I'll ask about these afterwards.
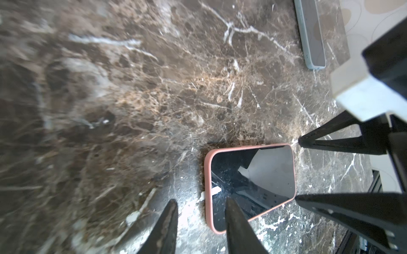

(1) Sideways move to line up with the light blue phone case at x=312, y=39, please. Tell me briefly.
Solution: Probably 0.226 m right.
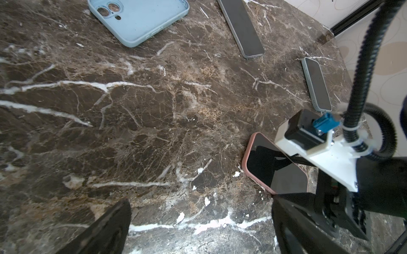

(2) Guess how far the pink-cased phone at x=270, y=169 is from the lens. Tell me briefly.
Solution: Looks like 0.247 m.
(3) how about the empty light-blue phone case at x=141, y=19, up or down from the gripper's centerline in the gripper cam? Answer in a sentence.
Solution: Head up to aim at the empty light-blue phone case at x=141, y=19.
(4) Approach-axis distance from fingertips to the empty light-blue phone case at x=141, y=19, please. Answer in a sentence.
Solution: I'd say 0.204 m.
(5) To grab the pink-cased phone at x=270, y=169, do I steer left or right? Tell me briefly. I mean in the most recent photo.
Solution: From what I can see, right.
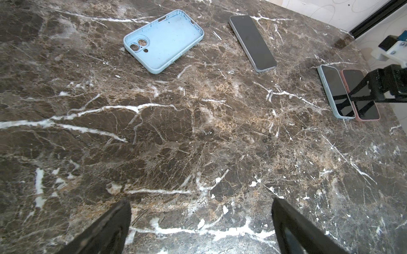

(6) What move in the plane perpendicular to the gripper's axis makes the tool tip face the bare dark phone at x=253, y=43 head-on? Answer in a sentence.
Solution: Translate 0.128 m right and 0.103 m up.
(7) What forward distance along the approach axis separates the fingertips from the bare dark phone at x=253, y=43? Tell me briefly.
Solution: Approx. 0.324 m.
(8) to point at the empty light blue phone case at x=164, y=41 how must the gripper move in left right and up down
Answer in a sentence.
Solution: I'd say 0.066 m left and 0.101 m up.
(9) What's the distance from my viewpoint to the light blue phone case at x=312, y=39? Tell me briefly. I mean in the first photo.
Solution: Approximately 0.284 m.
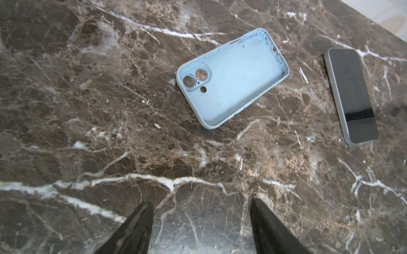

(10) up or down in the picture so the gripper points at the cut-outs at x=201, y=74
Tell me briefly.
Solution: Direction: up.
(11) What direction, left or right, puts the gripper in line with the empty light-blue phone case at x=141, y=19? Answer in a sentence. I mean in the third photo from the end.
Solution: I'd say left.
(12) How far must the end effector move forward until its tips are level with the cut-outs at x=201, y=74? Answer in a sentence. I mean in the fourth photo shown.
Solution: It's 0.119 m.
